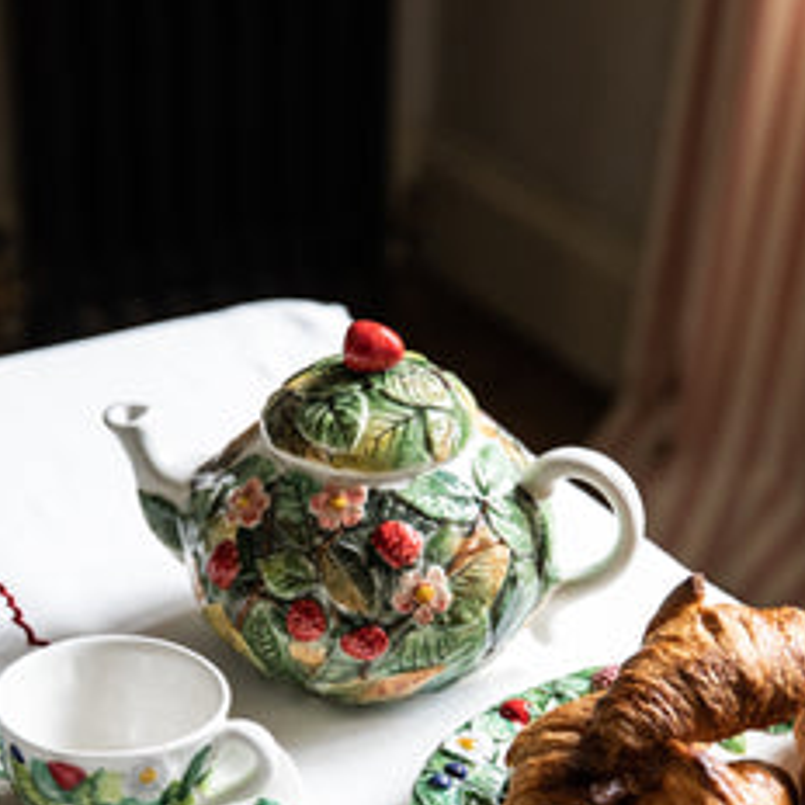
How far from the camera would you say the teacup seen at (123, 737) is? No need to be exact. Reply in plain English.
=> It's about 1.2 m away.
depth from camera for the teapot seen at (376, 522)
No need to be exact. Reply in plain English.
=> It's 1.2 m away.
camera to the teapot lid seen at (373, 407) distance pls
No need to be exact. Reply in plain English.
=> Roughly 1.2 m from the viewpoint.
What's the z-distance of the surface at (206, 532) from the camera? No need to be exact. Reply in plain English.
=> Depth: 1.2 m.
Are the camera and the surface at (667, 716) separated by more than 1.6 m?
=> No.
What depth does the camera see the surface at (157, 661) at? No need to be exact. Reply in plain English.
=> Its depth is about 1.2 m.
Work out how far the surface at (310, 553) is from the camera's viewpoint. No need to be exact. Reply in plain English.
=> About 1.2 m.
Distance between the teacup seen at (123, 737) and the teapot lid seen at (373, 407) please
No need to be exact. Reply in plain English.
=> I'd say 0.2 m.
